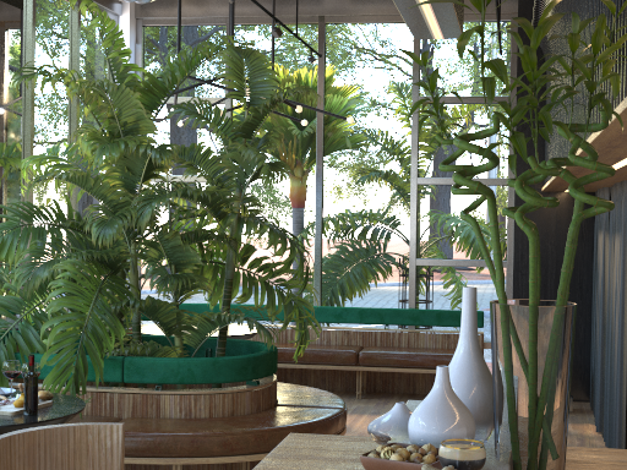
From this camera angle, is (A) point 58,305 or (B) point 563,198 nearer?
(A) point 58,305

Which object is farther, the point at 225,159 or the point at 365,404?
the point at 365,404

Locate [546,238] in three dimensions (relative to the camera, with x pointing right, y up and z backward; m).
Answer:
(2.26, -0.03, -10.48)

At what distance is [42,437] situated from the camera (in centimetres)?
325

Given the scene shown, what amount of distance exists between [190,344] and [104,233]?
1102mm

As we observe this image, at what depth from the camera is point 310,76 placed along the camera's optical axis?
11109 mm

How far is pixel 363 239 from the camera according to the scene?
11.0 metres

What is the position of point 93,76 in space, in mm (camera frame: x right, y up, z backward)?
(-2169, 1564, -10750)

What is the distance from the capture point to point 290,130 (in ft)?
36.6

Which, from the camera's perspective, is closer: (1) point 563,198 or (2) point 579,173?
(2) point 579,173

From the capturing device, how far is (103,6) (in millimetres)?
10729

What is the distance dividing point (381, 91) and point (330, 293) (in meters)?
2.12

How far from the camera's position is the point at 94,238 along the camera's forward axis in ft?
22.5

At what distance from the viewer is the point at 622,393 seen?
733 cm

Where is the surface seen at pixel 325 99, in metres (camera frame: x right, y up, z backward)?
(0.12, 1.38, -11.09)

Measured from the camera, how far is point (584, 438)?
28.6 feet

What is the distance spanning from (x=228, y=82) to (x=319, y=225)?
12.5ft

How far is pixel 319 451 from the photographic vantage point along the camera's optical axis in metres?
3.31

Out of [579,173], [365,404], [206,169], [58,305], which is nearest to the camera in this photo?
[579,173]

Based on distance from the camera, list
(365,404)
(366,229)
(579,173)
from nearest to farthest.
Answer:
(579,173)
(365,404)
(366,229)

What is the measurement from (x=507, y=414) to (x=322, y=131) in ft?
28.5

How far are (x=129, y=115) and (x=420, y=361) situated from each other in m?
4.12

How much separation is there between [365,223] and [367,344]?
1.22 metres
